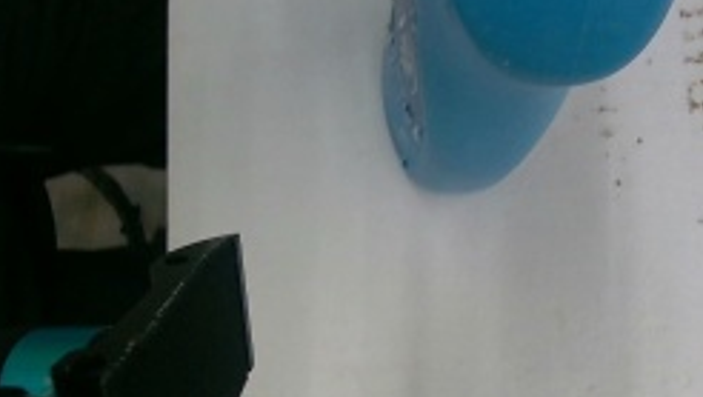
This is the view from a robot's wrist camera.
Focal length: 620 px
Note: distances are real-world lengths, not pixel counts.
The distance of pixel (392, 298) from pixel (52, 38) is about 0.26 metres.
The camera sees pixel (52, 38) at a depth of 0.38 metres.
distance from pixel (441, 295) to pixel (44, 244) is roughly 0.25 metres
